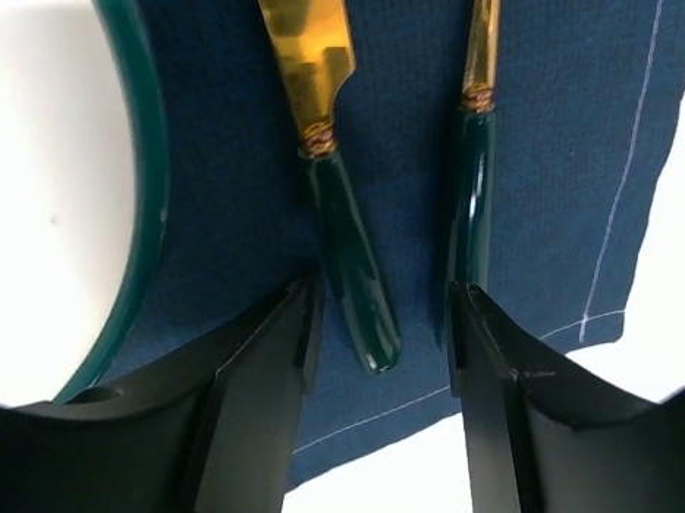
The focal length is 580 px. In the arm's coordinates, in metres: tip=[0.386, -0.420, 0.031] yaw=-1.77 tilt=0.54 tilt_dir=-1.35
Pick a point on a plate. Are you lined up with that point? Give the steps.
Plate: pixel (53, 153)
Where the gripper would land: (375, 285)
Gap right in the picture ~ -0.058 m
Gap up in the picture ~ 0.055 m
Picture right, in the arm's axes = (cos(yaw), sin(yaw)) = (cos(-1.77), sin(-1.77)) = (-0.198, -0.980)
Picture up, in the arm's axes = (-sin(yaw), cos(yaw)) = (0.980, -0.198)
Move = gap right * picture right + gap up * picture up = -0.058 * (-0.198, -0.980) + 0.055 * (0.980, -0.198) = (0.065, 0.046) m
Target = tip + move = (0.386, -0.420) + (0.065, 0.046) = (0.451, -0.374) m
Length of the move = sqrt(0.065**2 + 0.046**2) = 0.080 m
Lined up (within 0.02 m)? 0.080 >= 0.02, so no
